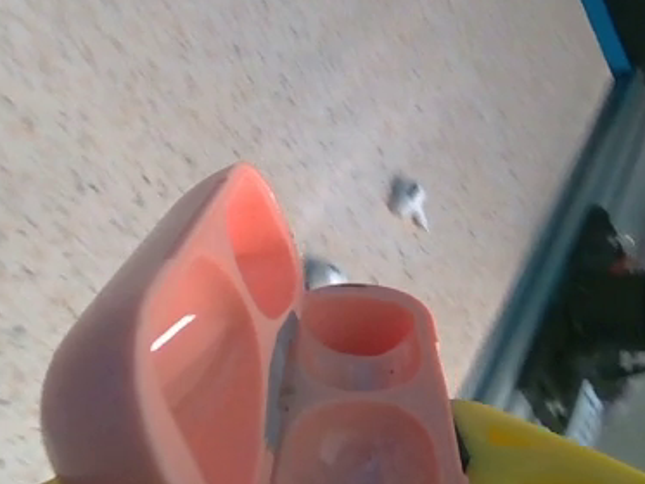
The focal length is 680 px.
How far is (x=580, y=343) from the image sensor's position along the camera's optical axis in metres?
0.519

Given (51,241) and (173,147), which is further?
(173,147)

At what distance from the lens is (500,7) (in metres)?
0.508

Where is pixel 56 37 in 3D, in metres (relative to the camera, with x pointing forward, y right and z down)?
(0.267, -0.107, -0.082)

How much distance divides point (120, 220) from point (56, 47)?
0.074 m

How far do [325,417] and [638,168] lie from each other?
0.684m

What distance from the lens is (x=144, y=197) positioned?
0.289m

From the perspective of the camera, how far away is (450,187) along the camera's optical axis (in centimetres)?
44.3

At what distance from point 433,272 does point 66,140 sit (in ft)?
0.781

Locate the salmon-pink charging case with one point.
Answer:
(293, 439)

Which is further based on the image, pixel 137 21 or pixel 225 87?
pixel 225 87

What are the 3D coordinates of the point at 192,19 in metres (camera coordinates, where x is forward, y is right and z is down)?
(0.312, -0.061, -0.105)

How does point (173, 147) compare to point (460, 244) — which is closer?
point (173, 147)

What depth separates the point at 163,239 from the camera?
6.9cm

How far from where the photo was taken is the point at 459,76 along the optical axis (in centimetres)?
46.0

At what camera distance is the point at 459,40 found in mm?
464

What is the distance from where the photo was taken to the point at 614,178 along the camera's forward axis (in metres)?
0.623
